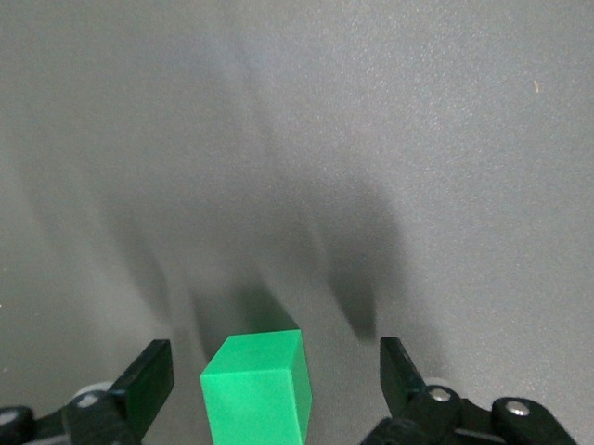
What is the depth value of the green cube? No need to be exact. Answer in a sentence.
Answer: The green cube sits about 0.13 meters away.
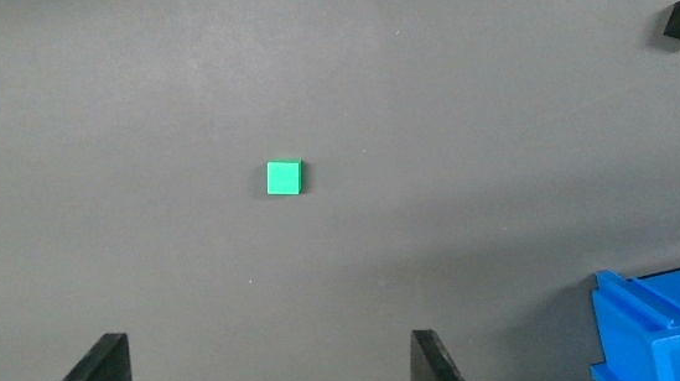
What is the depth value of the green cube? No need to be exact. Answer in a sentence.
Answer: The green cube sits about 0.55 meters away.
